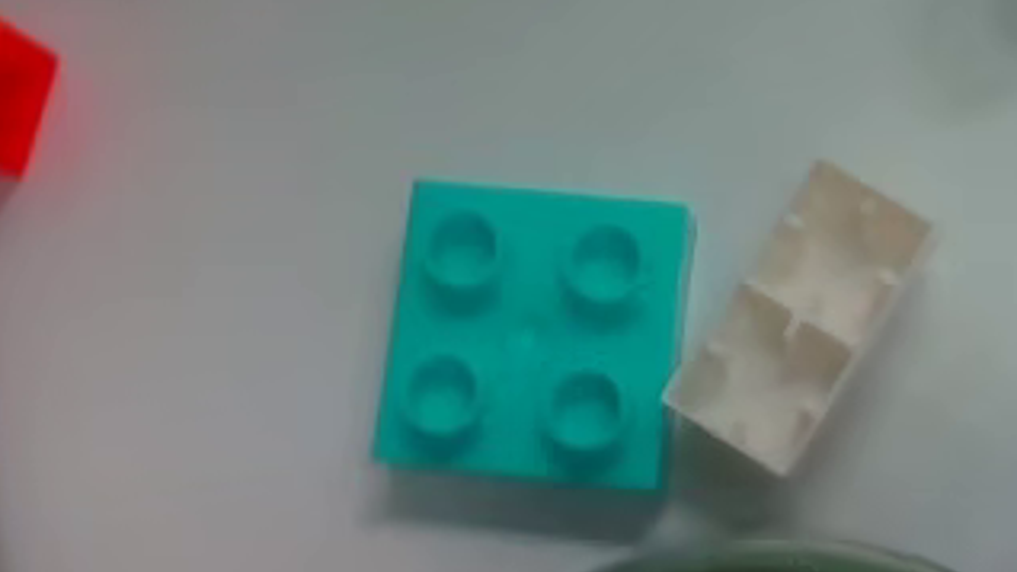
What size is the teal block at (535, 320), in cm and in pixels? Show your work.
Actual size: about 3.0 cm
Opposite edges: (520, 477), (548, 194)
Apparent size = sqrt((548 - 520)^2 + (477 - 194)^2) = 284 px
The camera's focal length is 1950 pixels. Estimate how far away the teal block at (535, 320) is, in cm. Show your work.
Depth = focal length * actual size / apparent size = 1950 * 3.0 / 284 = 20.6 cm
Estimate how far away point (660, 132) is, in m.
0.220
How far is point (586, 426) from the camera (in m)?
0.202
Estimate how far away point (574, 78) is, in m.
0.223
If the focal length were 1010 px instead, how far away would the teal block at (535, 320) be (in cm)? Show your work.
Depth = focal length * actual size / apparent size = 1010 * 3.0 / 284 = 10.7 cm
